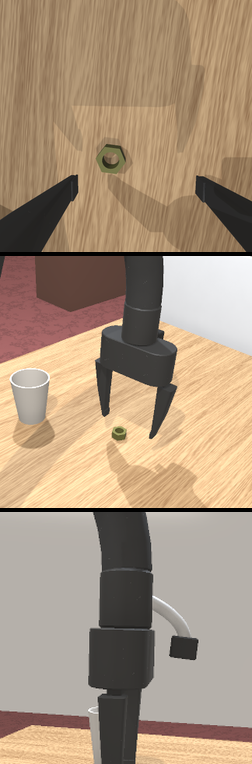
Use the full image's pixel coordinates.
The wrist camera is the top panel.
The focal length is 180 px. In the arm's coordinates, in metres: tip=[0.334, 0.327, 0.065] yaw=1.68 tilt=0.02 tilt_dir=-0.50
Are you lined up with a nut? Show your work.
Nut: at (109, 166)
Going straight down, the gripper lands at: (135, 166)
Offset right in the picture ≈ -0.026 m
Offset up in the picture ≈ 0.002 m
Picture right, in the arm's axes = (cos(yaw), sin(yaw)) = (cos(1.68), sin(1.68)) = (-0.109, 0.994)
Picture up, in the arm's axes = (-sin(yaw), cos(yaw)) = (-0.994, -0.109)
Move = offset right × picture right + offset up × picture up = -0.026 × (-0.109, 0.994) + 0.002 × (-0.994, -0.109) = (0.001, -0.026) m
New position = tip + move = (0.334, 0.327) + (0.001, -0.026) = (0.335, 0.301) m
Distance to move = √(0.001² + (-0.026)²) = 0.026 m
Lined up (within 0.02 m)? 0.026 ≥ 0.02, so no
